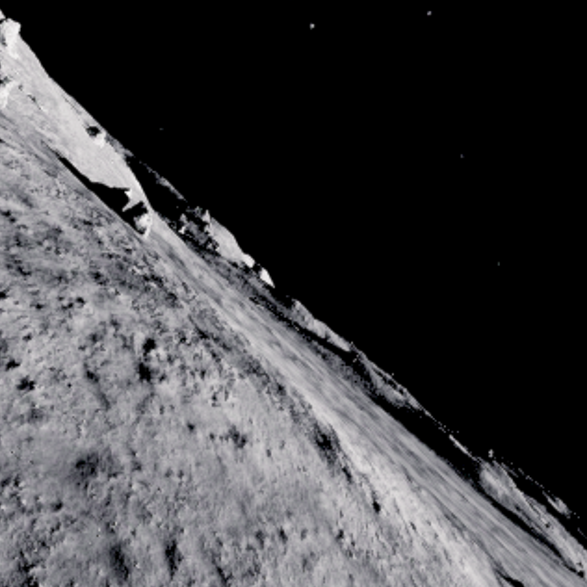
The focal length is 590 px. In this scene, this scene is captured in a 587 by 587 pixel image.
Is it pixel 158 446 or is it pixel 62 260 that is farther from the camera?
pixel 62 260

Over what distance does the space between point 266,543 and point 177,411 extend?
3.74 m

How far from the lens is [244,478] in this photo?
1401 cm

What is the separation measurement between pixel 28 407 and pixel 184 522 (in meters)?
3.24

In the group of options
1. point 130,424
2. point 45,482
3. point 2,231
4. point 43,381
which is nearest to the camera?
point 45,482

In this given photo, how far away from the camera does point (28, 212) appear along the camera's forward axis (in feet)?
62.7

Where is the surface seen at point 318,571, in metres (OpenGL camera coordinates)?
(0.60, -6.10, -13.05)

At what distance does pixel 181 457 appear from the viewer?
12.4 metres

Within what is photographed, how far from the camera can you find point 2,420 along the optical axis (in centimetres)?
932

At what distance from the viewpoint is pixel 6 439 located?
9.03 m

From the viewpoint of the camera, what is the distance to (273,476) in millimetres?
15607

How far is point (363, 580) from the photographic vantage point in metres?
14.5

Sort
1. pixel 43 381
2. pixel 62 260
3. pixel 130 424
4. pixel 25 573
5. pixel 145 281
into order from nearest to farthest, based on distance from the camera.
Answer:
pixel 25 573 < pixel 43 381 < pixel 130 424 < pixel 62 260 < pixel 145 281

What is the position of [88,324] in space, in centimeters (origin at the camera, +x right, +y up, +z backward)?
(-478, -74, -1461)

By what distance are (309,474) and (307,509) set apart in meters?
2.48

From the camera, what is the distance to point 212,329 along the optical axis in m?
26.2

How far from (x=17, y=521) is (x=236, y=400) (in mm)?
10953

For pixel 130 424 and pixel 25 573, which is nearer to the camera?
pixel 25 573

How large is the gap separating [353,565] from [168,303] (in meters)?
12.3

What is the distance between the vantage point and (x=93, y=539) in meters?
8.57

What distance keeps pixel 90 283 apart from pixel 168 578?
1037 cm

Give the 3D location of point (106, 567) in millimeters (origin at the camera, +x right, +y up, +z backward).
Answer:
(-2473, -3704, -8303)

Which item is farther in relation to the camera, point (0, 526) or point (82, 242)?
point (82, 242)
